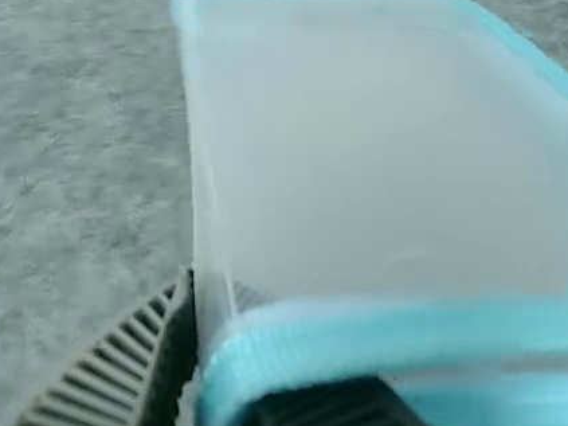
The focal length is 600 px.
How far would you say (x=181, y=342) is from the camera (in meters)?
0.11

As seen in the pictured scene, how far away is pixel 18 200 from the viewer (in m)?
0.22

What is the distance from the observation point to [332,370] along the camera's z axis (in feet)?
0.31

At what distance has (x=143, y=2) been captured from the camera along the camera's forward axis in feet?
0.86

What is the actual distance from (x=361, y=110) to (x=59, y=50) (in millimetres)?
131

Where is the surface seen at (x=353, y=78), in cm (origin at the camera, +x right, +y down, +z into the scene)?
(2.6, -4.9, 22.1)

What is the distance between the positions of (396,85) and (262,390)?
0.15 metres

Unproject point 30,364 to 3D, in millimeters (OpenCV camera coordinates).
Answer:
(-80, 48, 191)

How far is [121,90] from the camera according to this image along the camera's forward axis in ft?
0.78

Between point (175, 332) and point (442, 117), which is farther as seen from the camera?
point (442, 117)

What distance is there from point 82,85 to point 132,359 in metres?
0.17

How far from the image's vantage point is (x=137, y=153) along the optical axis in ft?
0.73

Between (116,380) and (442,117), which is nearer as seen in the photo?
(116,380)

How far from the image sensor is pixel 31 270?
205mm

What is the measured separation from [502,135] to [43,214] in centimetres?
16.2

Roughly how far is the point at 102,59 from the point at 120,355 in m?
0.17

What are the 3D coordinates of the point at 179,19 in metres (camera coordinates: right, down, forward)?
(-0.044, -0.081, 0.251)

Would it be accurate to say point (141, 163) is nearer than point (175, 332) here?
No

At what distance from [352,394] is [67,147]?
170 mm

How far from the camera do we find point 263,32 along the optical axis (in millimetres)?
235

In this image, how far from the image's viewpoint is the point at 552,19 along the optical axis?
0.26 meters
